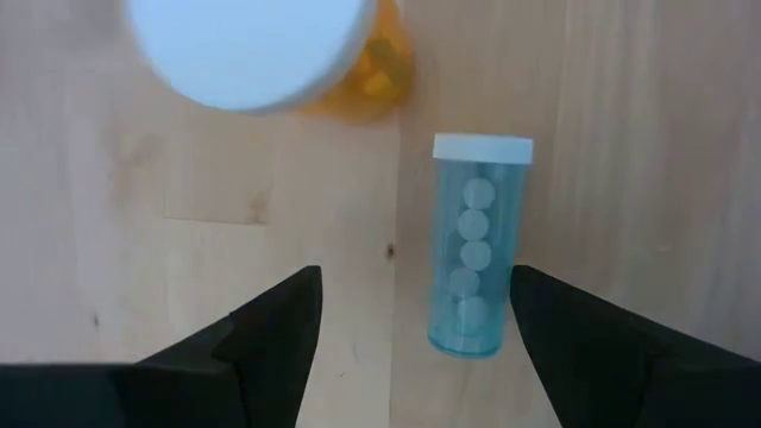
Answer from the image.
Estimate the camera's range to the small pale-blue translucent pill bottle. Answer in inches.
The camera is separated from the small pale-blue translucent pill bottle by 4.0 inches.
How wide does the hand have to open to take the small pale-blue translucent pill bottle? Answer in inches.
The real width of the small pale-blue translucent pill bottle is roughly 0.9 inches.
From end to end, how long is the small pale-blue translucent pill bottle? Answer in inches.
Taking its longest dimension, the small pale-blue translucent pill bottle measures about 2.4 inches.
